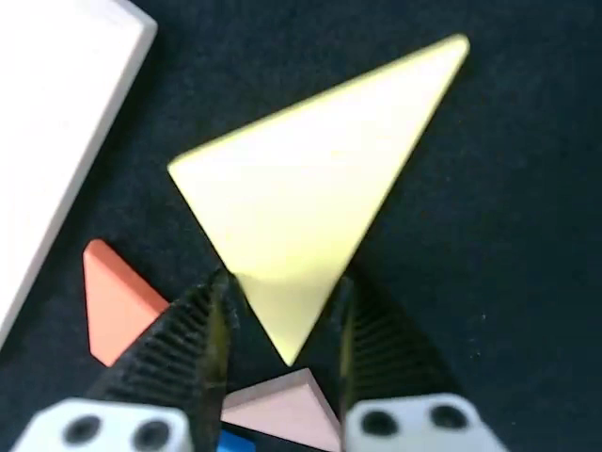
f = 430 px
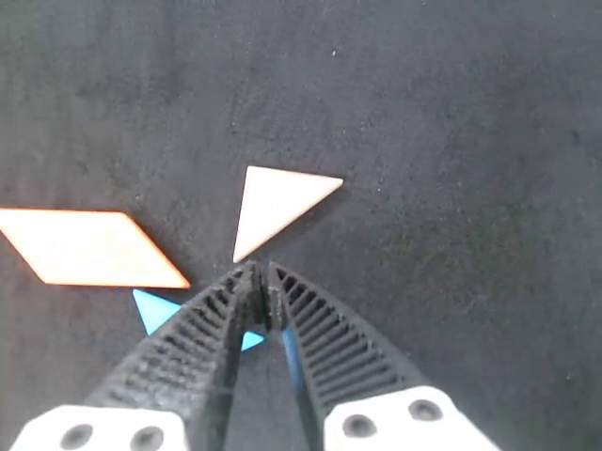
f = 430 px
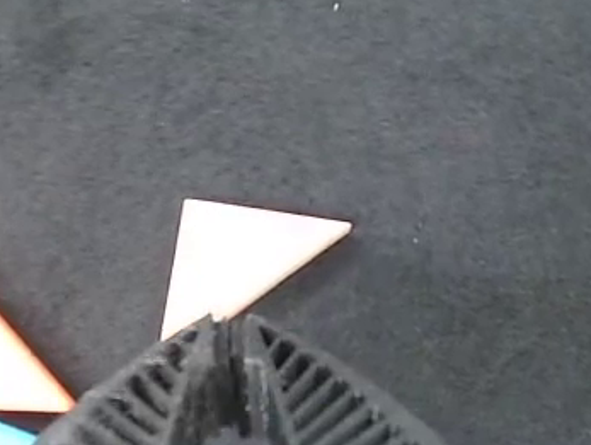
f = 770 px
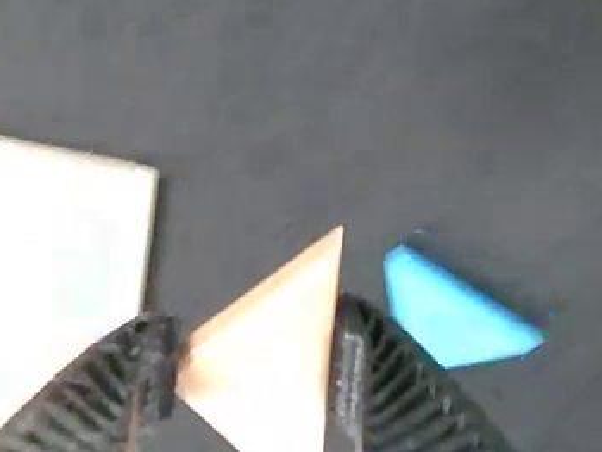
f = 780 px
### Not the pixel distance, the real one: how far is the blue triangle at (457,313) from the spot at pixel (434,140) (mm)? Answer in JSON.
{"value_mm": 47}

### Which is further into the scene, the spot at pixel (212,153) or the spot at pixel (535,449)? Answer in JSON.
{"value": "spot at pixel (535,449)"}

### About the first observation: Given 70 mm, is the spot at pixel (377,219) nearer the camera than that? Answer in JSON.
{"value": false}

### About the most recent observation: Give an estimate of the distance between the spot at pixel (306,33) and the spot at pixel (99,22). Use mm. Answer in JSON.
{"value_mm": 49}

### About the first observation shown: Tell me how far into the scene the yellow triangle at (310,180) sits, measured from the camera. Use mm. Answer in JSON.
{"value_mm": 99}

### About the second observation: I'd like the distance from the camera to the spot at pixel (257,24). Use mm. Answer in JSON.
{"value_mm": 172}

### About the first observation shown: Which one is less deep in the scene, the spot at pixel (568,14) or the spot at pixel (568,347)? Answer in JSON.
{"value": "spot at pixel (568,14)"}

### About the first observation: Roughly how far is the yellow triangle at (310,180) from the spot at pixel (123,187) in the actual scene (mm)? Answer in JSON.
{"value_mm": 47}

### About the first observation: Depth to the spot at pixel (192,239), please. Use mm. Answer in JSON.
{"value_mm": 113}

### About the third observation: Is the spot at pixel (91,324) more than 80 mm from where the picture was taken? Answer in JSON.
{"value": true}

